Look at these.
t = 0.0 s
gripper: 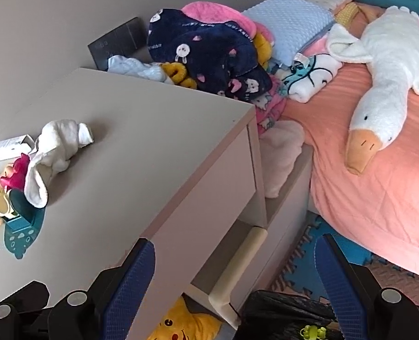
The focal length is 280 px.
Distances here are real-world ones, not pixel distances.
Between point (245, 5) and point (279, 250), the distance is 96.2 centimeters.
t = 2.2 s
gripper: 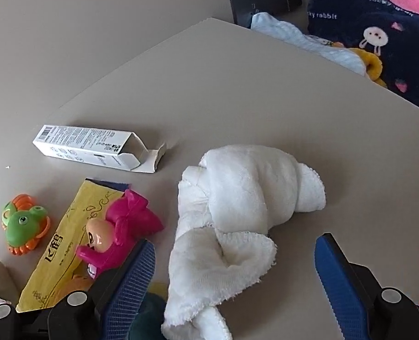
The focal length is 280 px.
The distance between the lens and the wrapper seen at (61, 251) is 18.9 centimeters.
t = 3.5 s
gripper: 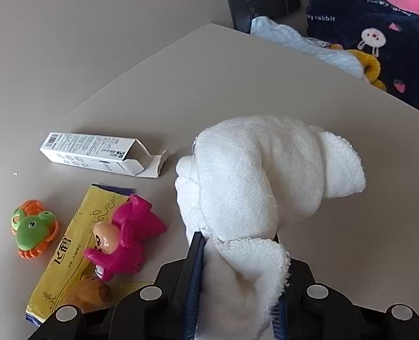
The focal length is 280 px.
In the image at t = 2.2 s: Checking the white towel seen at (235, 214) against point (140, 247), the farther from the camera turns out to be the white towel seen at (235, 214).
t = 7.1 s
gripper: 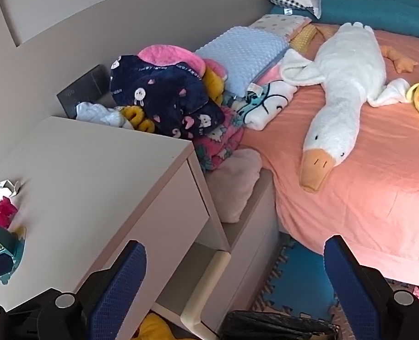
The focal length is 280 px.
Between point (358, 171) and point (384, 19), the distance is 123.0 centimeters.
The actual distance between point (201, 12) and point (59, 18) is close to 66.7 centimeters.
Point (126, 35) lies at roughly 81.5 centimeters from the camera.
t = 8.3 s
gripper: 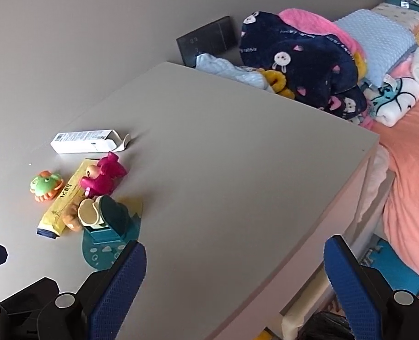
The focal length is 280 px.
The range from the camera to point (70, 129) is 51.4 centimeters.
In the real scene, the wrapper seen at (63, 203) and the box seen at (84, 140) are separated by 12.0 centimeters, point to point.
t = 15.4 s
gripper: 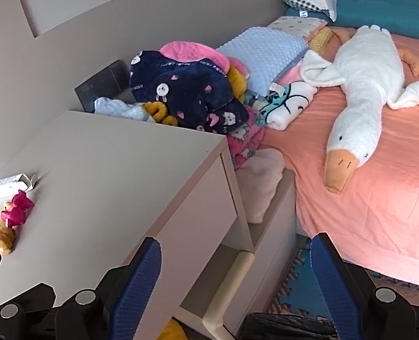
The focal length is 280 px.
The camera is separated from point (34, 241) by 34.4 centimeters.
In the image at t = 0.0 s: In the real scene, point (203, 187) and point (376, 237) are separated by 70.3 centimeters, point to point.
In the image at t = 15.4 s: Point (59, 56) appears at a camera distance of 60.4 centimeters.
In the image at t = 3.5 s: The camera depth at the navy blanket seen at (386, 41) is 33.5 centimeters.
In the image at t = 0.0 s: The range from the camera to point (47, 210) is 31.8 centimeters.
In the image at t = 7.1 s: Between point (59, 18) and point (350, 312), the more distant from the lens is point (59, 18).
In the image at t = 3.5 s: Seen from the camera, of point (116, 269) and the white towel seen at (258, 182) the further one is point (116, 269).
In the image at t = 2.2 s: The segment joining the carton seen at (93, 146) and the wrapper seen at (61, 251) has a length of 9.6 centimeters.
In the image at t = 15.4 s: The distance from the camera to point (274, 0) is 145.5 centimeters.
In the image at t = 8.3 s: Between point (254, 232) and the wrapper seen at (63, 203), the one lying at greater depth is the wrapper seen at (63, 203).
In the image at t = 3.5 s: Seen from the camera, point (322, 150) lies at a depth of 11.6 centimeters.
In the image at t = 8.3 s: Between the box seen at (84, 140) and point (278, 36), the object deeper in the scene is point (278, 36).
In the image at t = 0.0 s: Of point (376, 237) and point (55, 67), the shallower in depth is point (55, 67).
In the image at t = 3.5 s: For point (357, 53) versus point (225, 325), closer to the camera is point (225, 325).
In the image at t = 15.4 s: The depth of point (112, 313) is 7.2 centimeters.
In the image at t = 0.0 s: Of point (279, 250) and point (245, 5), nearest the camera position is point (279, 250).
